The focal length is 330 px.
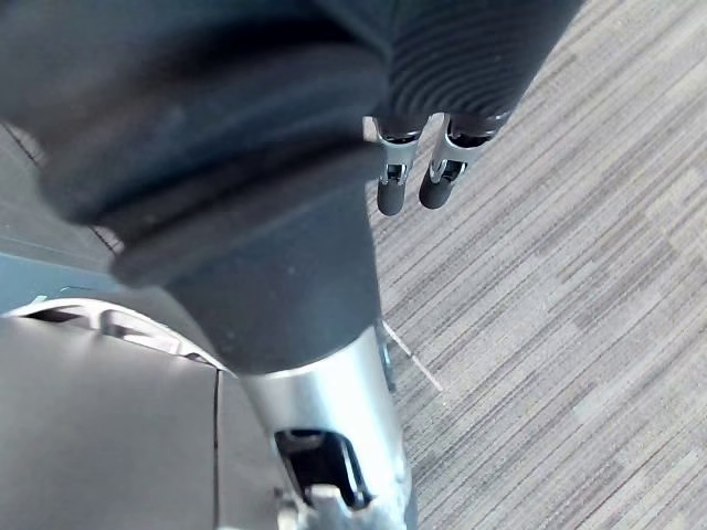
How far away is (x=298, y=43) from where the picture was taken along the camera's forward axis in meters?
0.068

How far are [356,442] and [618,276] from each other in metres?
0.662

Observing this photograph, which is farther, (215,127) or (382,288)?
(382,288)

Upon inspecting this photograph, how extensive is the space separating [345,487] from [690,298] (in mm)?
762

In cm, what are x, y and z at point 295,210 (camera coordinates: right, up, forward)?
(-1.2, 1.6, 8.1)

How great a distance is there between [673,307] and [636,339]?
0.300 feet

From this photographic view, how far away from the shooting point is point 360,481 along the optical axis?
14.4 cm

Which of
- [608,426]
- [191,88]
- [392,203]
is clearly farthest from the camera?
[608,426]

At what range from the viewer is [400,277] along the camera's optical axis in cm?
58.1

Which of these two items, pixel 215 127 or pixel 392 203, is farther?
pixel 392 203

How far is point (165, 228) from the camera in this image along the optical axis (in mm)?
79

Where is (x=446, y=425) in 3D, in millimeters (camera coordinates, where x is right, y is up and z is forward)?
(173, -249, 563)

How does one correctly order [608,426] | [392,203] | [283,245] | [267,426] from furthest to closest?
[608,426]
[392,203]
[267,426]
[283,245]

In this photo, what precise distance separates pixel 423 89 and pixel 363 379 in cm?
10.0

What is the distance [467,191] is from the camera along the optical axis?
1.957 ft

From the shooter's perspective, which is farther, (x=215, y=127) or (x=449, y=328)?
(x=449, y=328)

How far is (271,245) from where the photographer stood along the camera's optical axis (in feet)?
0.284

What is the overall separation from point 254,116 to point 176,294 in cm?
5.2

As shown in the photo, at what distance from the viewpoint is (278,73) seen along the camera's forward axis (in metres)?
0.067

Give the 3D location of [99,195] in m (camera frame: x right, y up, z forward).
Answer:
(-0.054, 0.018, 0.074)

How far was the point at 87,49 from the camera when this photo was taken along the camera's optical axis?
0.199ft

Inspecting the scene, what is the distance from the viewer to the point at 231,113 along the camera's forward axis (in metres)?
0.068

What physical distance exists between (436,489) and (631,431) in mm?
350
